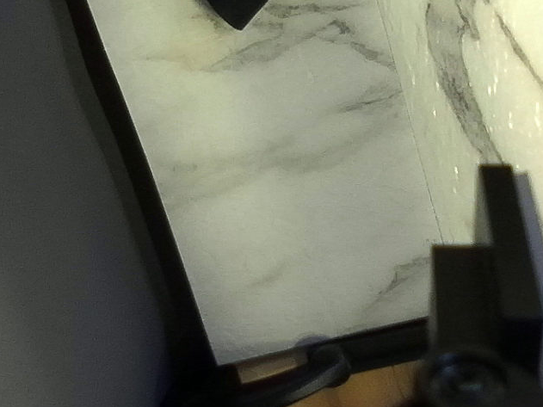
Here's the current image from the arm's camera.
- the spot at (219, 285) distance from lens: 58.5cm
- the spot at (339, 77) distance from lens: 53.2cm
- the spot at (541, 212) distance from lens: 53.9cm
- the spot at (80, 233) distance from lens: 52.1cm
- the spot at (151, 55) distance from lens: 54.5cm
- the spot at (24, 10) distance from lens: 50.9cm
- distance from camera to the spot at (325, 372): 56.5cm
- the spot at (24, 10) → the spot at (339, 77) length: 16.8cm
